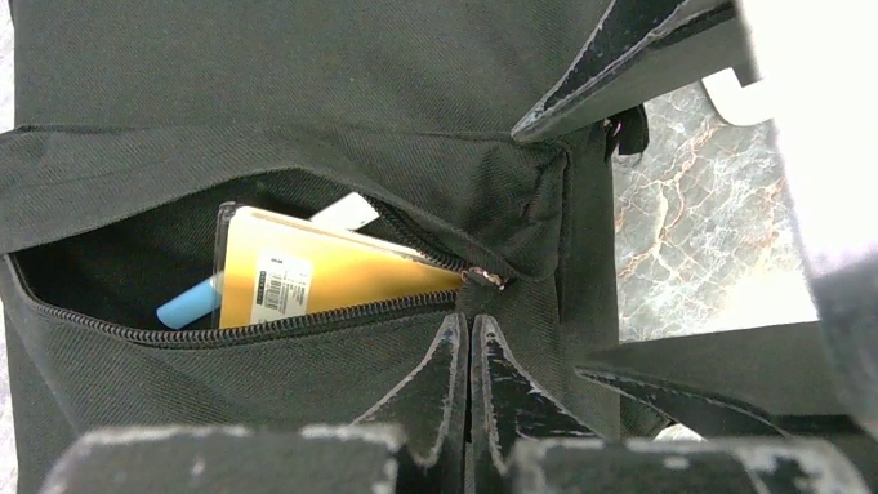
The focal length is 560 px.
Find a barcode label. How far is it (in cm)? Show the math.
Pixel: (282, 274)
Opposite edges: (255, 286), (308, 291)
Size in pixels = sqrt((308 - 255)^2 + (291 - 286)^2) = 53 px
Actual size: about 2.0 cm
Distance = focal length * actual size / size in pixels = 560 * 2.0 / 53 = 21.1 cm
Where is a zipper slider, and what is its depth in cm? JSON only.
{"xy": [476, 274], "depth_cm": 19.0}
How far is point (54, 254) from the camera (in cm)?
21.4
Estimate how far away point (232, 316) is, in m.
0.21
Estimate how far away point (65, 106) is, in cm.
22.8
